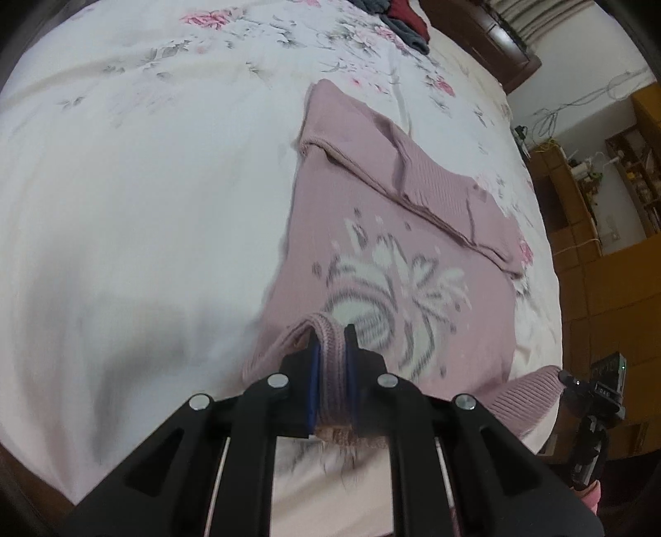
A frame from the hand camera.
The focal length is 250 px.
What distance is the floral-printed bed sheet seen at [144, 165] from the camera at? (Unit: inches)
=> 6.6
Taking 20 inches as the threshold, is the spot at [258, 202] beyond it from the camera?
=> Nope
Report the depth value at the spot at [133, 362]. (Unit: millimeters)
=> 130
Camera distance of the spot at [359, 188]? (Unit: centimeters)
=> 29.5
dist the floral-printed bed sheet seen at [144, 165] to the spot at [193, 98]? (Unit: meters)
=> 0.107
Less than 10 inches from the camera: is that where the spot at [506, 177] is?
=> Nope
